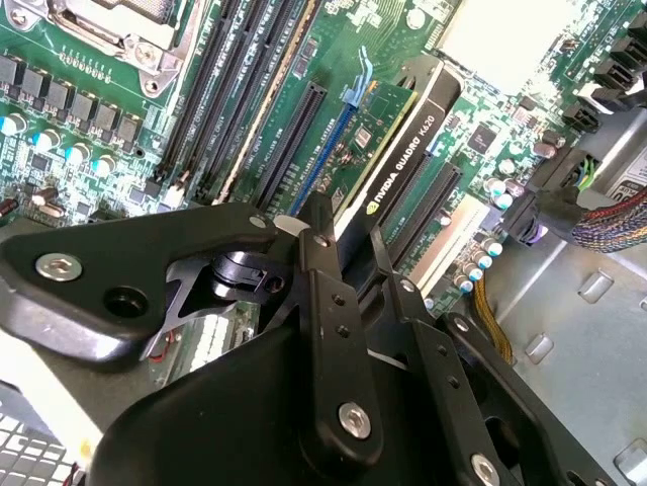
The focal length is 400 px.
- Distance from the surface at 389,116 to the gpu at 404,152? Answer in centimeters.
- ~1.6 cm
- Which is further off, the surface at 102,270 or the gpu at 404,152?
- the gpu at 404,152
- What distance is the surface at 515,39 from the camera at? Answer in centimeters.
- ~18.1 cm
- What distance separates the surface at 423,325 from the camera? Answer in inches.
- ~4.0 in
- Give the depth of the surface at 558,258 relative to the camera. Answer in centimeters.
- ~20.0 cm
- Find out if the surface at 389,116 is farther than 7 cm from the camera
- yes
